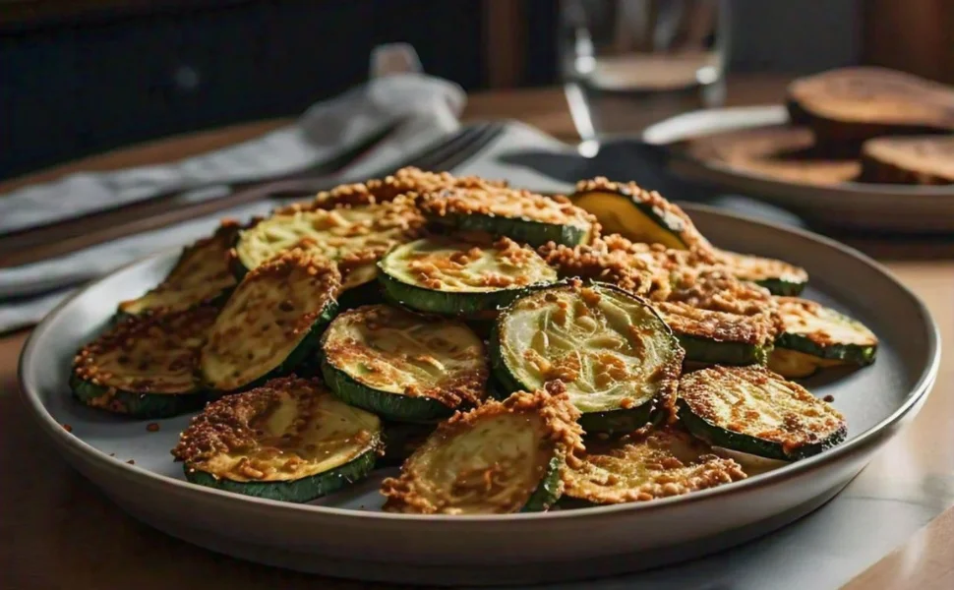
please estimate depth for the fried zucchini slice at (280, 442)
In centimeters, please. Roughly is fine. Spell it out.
fifty-three centimetres
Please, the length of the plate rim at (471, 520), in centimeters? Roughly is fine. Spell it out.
twenty-three centimetres
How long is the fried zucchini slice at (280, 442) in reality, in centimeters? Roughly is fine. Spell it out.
six centimetres
